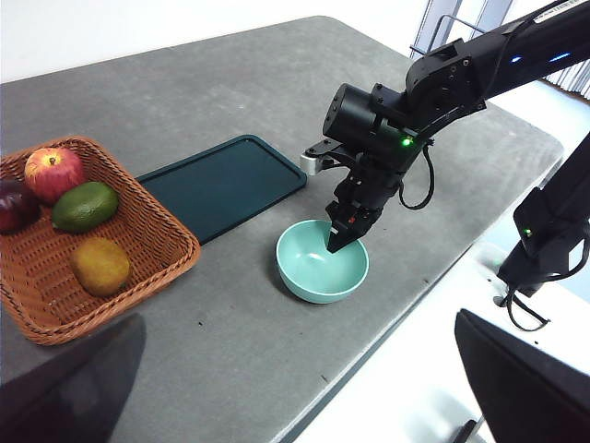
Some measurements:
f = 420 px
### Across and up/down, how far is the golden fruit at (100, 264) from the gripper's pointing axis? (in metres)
Shift 0.226 m left and 0.138 m down.

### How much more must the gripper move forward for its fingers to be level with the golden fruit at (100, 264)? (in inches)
It's 12.5 in.

